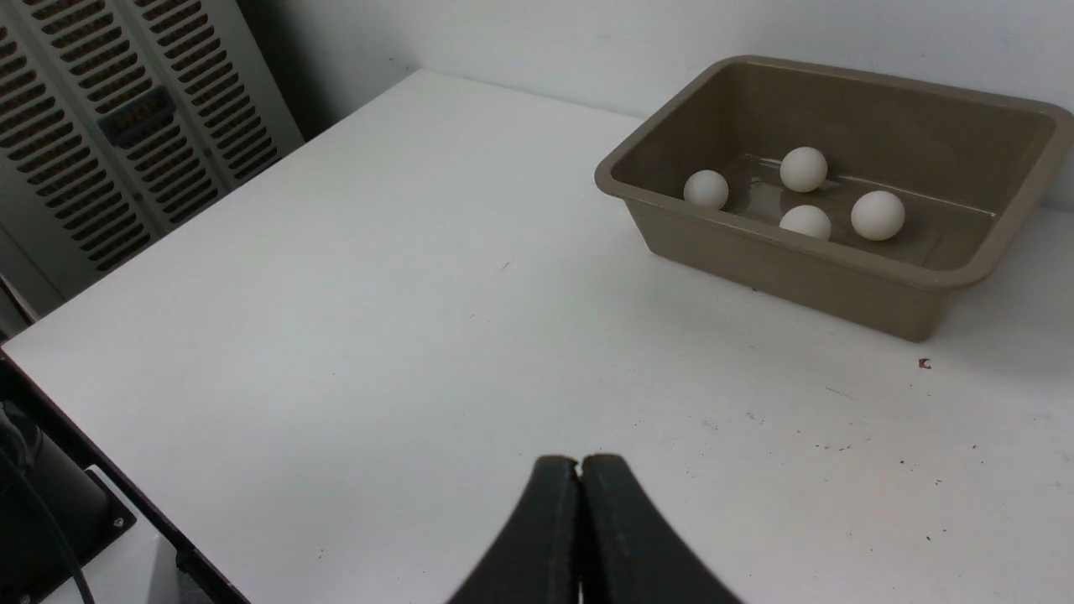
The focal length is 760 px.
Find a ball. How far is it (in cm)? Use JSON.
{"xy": [803, 169], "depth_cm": 66.5}
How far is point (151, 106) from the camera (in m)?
0.979
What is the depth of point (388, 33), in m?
1.064
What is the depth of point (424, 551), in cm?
51.2
